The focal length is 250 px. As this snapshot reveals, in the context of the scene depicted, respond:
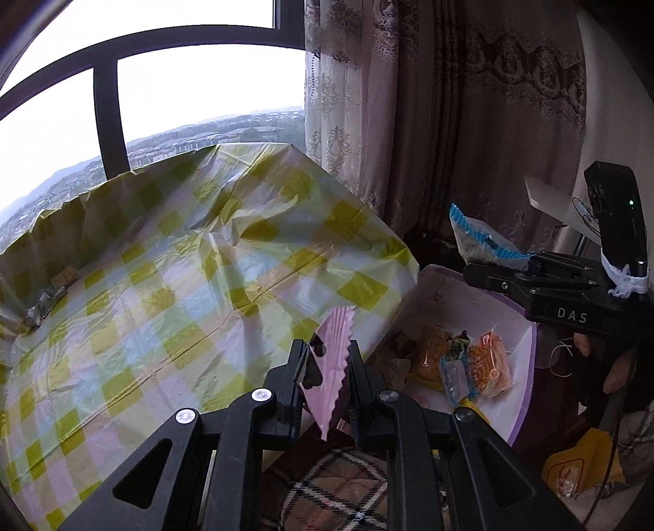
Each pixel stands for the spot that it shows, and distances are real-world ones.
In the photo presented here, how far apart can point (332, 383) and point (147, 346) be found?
301mm

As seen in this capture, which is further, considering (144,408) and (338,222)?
(338,222)

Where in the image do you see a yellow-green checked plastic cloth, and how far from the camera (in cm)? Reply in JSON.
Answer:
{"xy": [163, 286], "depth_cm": 35.6}

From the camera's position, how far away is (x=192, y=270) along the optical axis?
1.263 feet

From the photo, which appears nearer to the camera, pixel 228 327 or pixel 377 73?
pixel 228 327

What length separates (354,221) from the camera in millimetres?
411

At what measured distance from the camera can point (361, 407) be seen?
0.238 ft

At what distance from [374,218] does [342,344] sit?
0.358 meters

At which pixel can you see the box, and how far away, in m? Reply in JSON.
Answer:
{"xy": [527, 367], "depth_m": 0.275}

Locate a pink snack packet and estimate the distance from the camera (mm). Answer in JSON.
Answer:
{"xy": [331, 367], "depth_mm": 81}

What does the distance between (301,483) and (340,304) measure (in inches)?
8.87

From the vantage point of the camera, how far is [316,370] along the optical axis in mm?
83

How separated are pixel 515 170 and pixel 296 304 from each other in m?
1.483

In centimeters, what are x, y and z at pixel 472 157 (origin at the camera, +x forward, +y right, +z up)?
(116.7, 88.9, 73.7)

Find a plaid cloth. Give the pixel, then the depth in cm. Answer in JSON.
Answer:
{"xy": [335, 490], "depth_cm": 17.9}

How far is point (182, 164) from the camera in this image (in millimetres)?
524

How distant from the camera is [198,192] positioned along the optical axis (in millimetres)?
513

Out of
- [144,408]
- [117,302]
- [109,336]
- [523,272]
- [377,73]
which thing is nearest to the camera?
[523,272]

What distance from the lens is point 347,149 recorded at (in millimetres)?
1032

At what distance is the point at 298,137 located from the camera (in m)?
0.941

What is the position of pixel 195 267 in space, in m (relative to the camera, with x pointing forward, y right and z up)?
(0.390, -0.215, 0.024)
